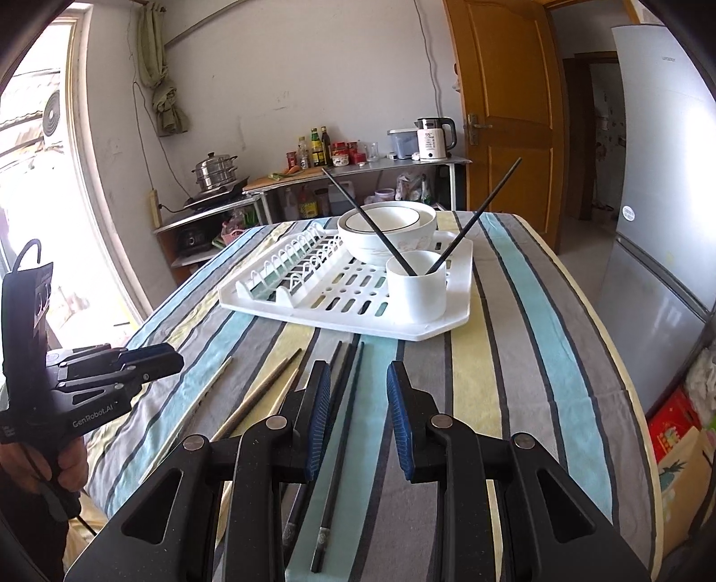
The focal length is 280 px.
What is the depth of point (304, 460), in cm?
6.7
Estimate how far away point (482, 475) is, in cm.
5.4
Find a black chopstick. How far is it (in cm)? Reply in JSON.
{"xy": [326, 520], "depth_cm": 15.4}
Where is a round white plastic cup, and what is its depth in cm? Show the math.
Location: (419, 300)
Opposite edges: (388, 289), (445, 284)
Size in pixels = √((445 − 388)² + (289 − 284)²) = 57 px
Real size ≈ 6.2 cm
Distance from the camera = focal length × real size / size in pixels = 280 × 6.2 / 57 = 30.5 cm
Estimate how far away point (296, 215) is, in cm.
164.7
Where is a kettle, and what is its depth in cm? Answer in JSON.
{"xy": [431, 136], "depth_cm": 116.1}
